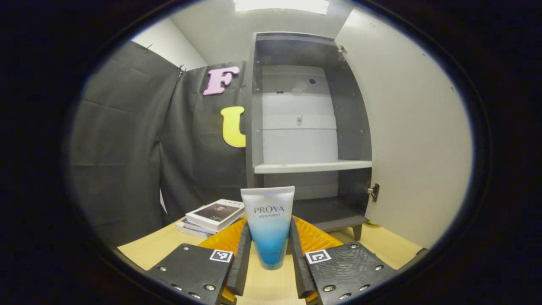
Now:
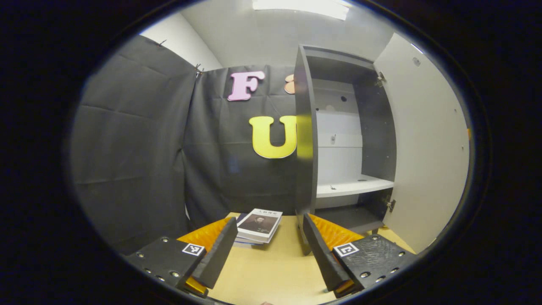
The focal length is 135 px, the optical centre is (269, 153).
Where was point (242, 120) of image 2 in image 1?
[215, 111]
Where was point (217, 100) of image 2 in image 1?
[193, 95]
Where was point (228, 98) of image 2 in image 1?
[203, 93]
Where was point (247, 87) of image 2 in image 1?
[222, 81]
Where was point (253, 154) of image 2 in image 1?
[223, 144]
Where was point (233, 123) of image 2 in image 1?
[206, 115]
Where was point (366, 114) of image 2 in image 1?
[335, 93]
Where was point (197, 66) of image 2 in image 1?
[180, 66]
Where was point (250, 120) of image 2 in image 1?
[222, 111]
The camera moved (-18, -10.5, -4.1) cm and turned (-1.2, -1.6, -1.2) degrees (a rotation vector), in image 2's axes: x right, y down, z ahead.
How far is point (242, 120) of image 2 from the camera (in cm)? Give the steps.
Same point in image 1: (215, 111)
Lens distortion: too large to triangulate
Depth by eye ≈ 96.9 cm
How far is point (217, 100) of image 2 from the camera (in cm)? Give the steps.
Same point in image 1: (193, 95)
Lens distortion: too large to triangulate
Depth by eye ≈ 98.6 cm
